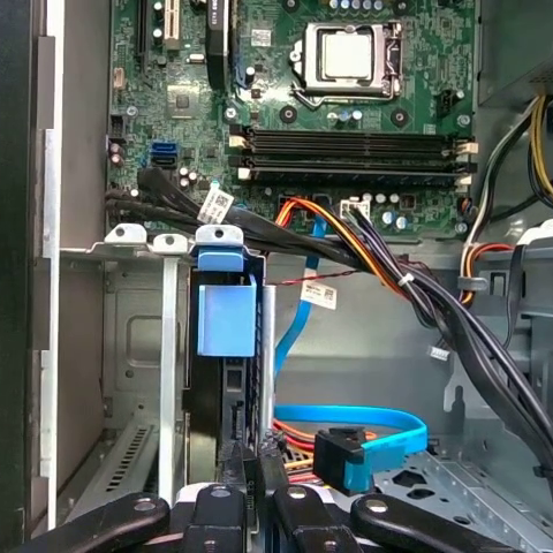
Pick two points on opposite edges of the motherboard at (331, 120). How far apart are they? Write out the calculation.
Physical size ≈ 24.0 cm
Endpoints: (111, 120), (471, 120)
Size in the image = 471 - 111 = 360 px
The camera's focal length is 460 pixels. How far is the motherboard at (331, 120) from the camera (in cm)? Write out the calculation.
Depth = focal length × physical size / size in the image = 460 × 24.0 / 360 = 30.7 cm
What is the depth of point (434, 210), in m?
0.31
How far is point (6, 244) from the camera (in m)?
0.15
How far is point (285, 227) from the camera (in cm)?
24.6
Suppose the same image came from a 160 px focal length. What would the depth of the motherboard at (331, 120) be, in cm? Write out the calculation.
Depth = focal length × physical size / size in the image = 160 × 24.0 / 360 = 10.7 cm
